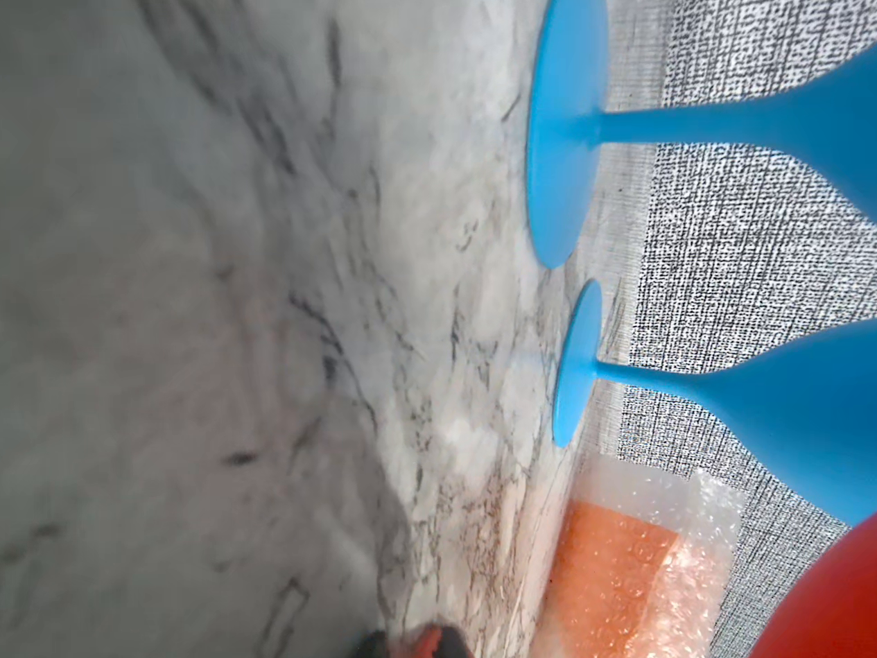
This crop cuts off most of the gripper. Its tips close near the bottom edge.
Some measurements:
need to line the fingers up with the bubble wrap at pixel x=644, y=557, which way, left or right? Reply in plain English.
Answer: Pretty sure it's right.
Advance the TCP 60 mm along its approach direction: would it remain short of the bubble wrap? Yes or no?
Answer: Yes.
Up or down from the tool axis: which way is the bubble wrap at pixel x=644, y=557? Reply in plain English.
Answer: The gripper should go down.
